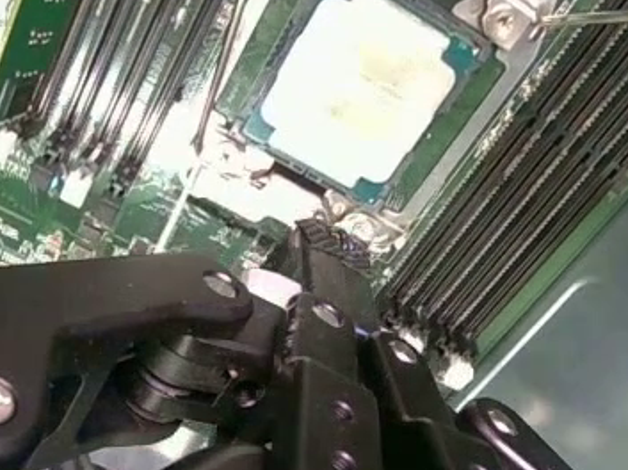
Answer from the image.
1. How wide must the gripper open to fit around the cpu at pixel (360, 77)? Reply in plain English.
In reality, the cpu at pixel (360, 77) is 4.3 cm wide.
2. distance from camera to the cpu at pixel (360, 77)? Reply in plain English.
Measured from the camera, the cpu at pixel (360, 77) is 19.1 cm away.
